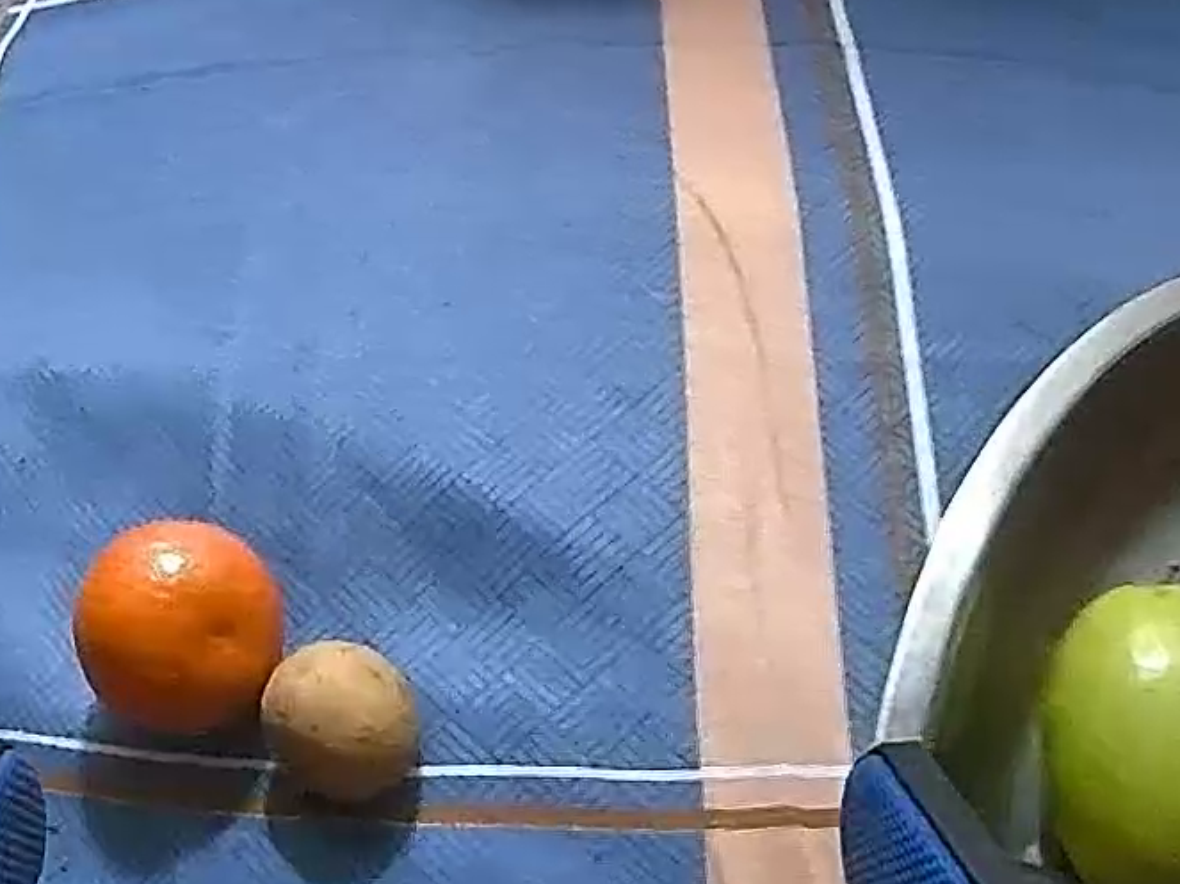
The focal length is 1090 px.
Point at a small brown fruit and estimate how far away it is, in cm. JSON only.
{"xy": [335, 707], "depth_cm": 16.9}
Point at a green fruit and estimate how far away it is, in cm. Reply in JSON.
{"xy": [1155, 723], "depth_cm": 13.2}
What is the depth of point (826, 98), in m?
0.236
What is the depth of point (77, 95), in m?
0.285
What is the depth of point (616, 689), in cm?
18.2
